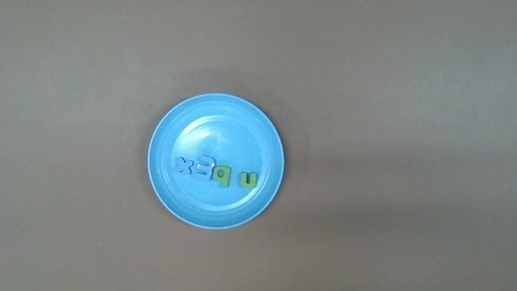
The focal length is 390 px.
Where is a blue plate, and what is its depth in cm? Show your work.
Pixel: (215, 154)
Edges: (168, 113), (263, 208)
Size in the image = √((263 − 168)² + (208 − 113)²) = 134 px
Actual size ≈ 19.8 cm
Depth = focal length × actual size ÷ size in the image = 390 × 19.8 ÷ 134 = 57.6 cm
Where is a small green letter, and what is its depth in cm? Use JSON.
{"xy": [222, 172], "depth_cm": 59.2}
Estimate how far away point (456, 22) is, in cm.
57.3
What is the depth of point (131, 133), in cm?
59.2
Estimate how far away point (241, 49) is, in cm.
57.8
